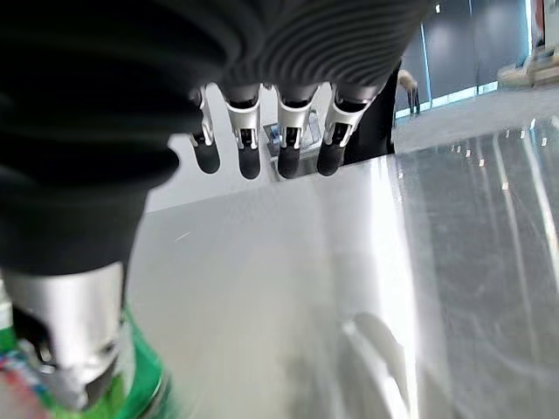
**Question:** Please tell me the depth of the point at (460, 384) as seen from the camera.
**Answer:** 5.9 in

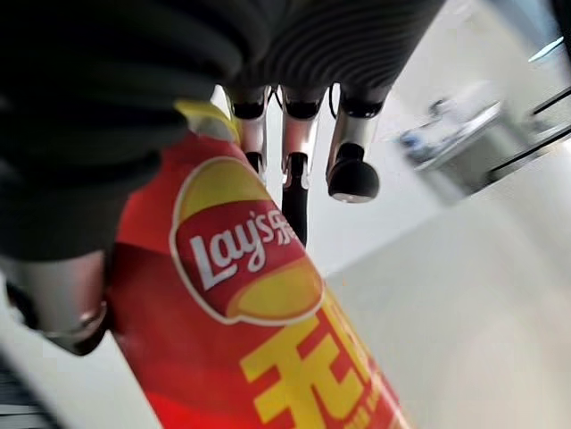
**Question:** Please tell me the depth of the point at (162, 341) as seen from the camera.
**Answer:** 2.9 in

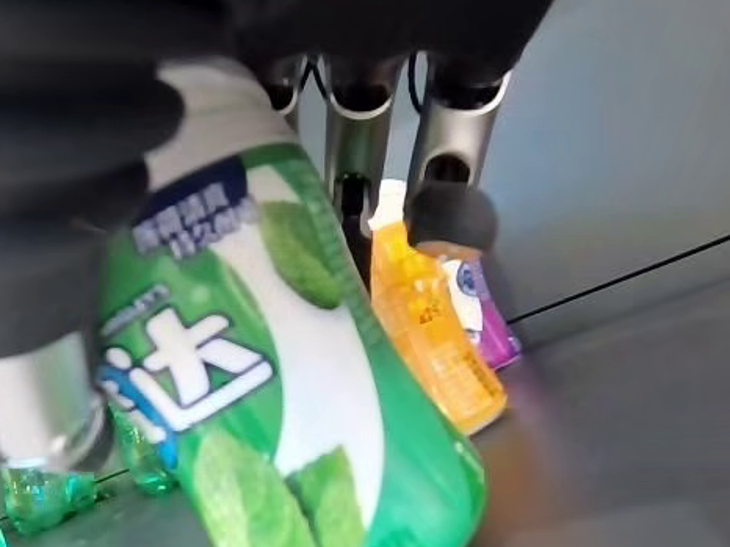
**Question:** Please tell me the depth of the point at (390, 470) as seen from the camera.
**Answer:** 2.9 in

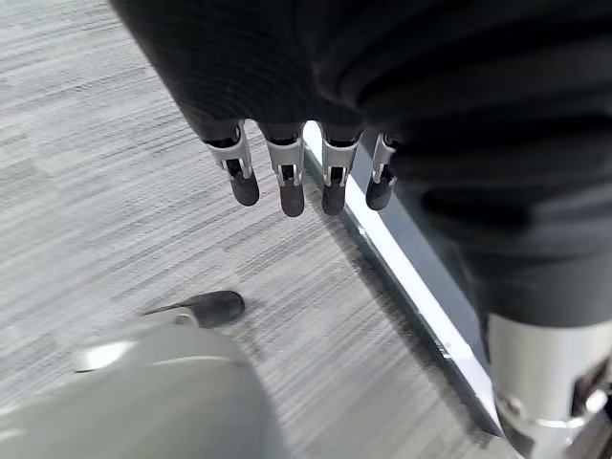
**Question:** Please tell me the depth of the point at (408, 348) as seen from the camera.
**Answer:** 22.4 in

